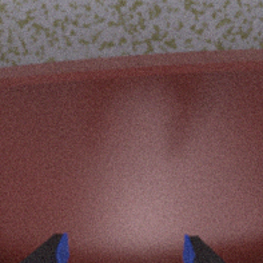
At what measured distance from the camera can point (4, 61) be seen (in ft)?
0.455

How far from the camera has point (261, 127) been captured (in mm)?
141

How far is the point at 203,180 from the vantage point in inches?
6.04

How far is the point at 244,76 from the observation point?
0.132 m

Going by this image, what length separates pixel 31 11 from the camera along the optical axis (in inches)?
5.09

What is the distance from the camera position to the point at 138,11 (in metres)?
0.127

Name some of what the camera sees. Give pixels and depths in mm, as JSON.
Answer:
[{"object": "tray", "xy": [143, 170], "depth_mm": 153}]
